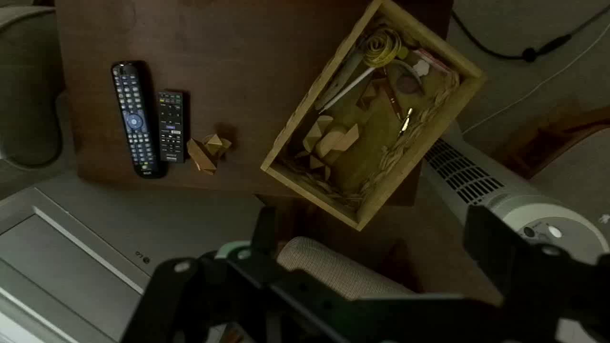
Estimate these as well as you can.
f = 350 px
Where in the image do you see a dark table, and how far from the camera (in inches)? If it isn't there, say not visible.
column 214, row 57, 23.5 inches

